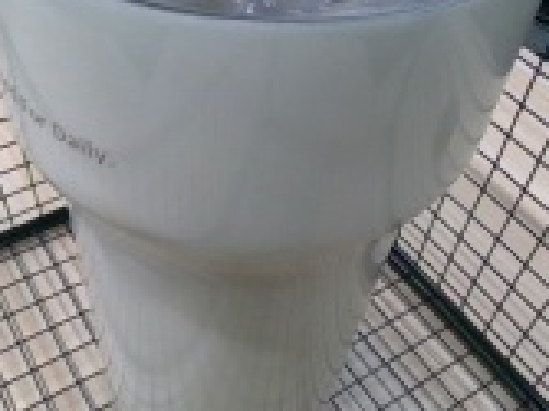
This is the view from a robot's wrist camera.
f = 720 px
Tell me how far into the scene point 313,386 sits, measured from the camera. -> 7.6 in
Which is nearer to the camera, would you say: point 169,198 or point 442,327? -> Point 169,198
depth from camera for point 83,399 -> 10.0 in
depth of point 251,373 -> 6.7 in
Checking: how far is point 225,192 from my camera right now? -> 4.2 in
how far is it point 442,327 to point 251,373 -> 5.5 in
What's the distance between point 425,251 and point 313,386? -> 5.4 in
